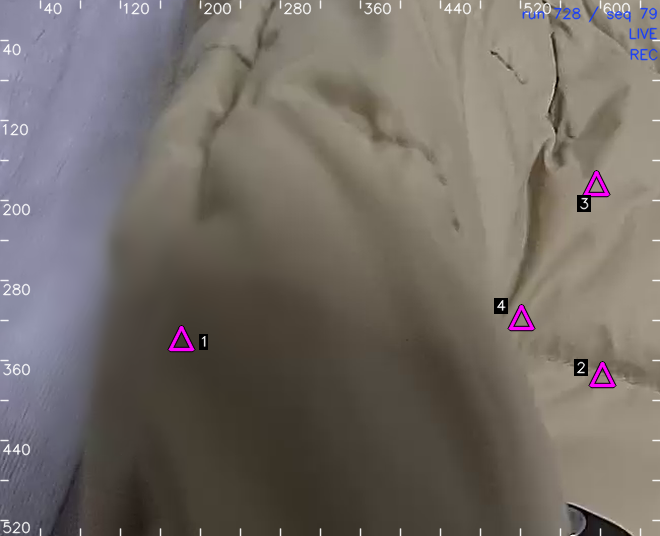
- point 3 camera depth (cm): 19.4
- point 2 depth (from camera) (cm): 18.0
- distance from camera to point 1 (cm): 7.3
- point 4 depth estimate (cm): 17.4
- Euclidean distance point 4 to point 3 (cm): 5.7
